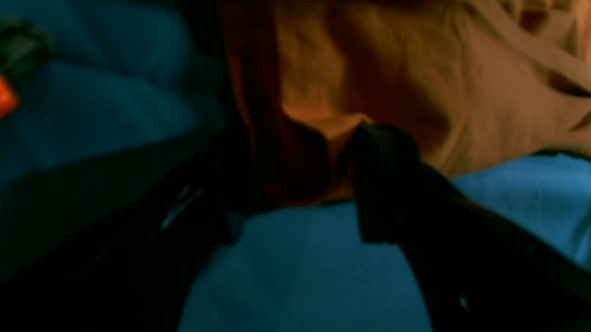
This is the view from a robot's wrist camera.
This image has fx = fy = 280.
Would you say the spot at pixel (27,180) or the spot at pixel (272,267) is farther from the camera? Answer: the spot at pixel (272,267)
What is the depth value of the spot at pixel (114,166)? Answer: approx. 10 cm
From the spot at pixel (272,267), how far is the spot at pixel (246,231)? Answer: approx. 2 cm
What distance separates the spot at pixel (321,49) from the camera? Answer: approx. 10 cm
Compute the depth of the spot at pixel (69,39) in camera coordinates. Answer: approx. 9 cm
